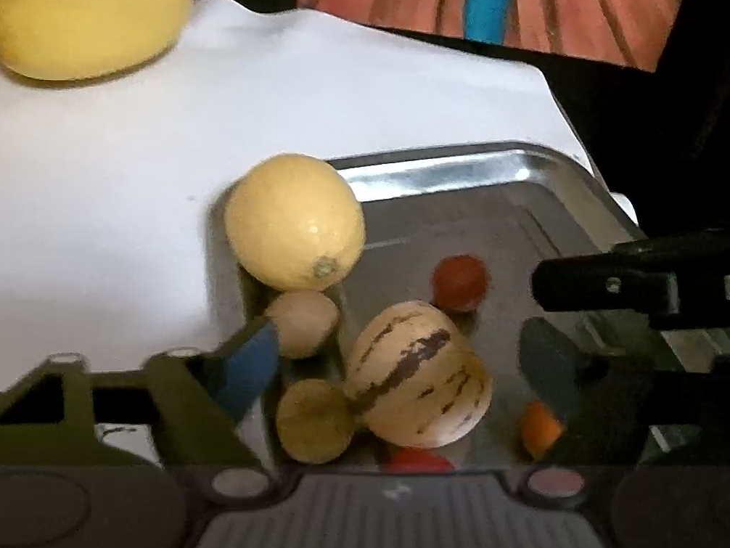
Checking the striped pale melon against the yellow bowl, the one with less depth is the striped pale melon.
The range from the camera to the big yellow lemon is eight inches.
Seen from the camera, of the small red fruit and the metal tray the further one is the metal tray.
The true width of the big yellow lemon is two inches.
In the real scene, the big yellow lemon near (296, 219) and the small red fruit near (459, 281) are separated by three inches, point to point.
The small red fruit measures one inch across.
